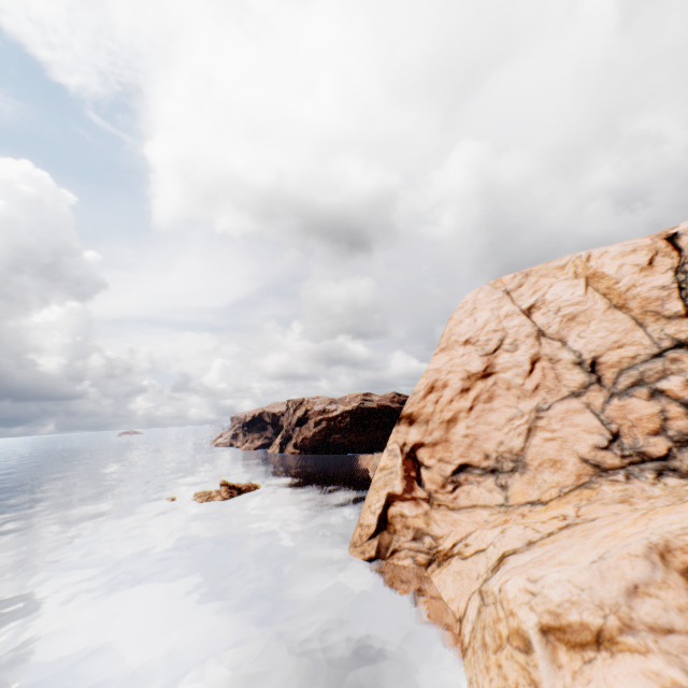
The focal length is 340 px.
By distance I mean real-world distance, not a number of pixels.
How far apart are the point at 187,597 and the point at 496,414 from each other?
30029mm

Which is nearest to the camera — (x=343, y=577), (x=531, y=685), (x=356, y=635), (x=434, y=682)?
(x=531, y=685)

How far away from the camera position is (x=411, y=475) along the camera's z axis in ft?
115

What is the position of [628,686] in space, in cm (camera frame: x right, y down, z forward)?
(778, 937, 941)

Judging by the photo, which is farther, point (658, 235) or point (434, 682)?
point (658, 235)

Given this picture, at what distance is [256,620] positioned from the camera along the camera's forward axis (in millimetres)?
20234

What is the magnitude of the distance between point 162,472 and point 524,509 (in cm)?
7441

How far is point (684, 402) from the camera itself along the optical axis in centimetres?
2484

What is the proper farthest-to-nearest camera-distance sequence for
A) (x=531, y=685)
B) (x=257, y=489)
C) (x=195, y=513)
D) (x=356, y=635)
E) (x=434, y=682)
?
(x=257, y=489) → (x=195, y=513) → (x=356, y=635) → (x=434, y=682) → (x=531, y=685)

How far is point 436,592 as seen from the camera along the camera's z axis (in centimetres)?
2227

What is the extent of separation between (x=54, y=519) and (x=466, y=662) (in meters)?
51.2

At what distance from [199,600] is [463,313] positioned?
3904cm

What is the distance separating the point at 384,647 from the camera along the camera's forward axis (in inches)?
688

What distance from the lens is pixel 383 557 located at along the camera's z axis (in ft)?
90.4

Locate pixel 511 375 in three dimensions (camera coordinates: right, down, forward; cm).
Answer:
(1745, 331, 3591)

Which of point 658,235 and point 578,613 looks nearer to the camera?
point 578,613

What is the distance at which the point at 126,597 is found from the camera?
23.8m

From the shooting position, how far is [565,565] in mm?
13914

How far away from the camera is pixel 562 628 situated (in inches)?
466

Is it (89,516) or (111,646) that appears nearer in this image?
(111,646)

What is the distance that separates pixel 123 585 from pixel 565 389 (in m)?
39.6

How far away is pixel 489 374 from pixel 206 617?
106ft

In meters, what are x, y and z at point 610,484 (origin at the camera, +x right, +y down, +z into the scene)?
(19.14, 10.09, 24.75)
